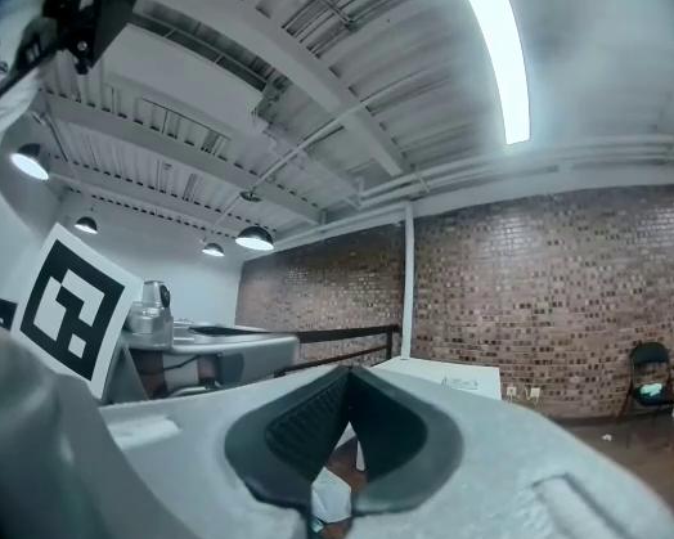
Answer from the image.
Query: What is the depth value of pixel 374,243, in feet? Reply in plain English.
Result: I'd estimate 9.5 ft.
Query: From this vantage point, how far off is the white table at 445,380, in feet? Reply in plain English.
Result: Roughly 3.2 ft from the viewpoint.
